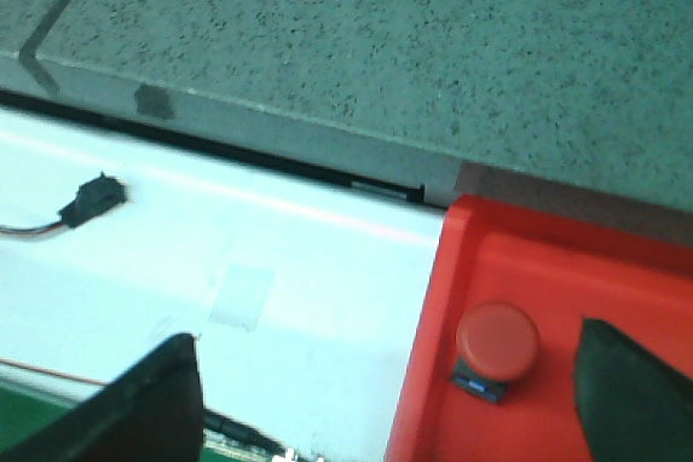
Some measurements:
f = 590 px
Looking at the picture, is the red button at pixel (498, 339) down or up from the black connector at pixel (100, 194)? Just say which.
=> down
Horizontally in the photo, is the path from the black connector to the red button to the right or to the left?
=> right
Is the 0.021 meters finger gap wide enough to fit the red button?
=> no
Compared with 0.04 meters, is the black connector wider?
=> no
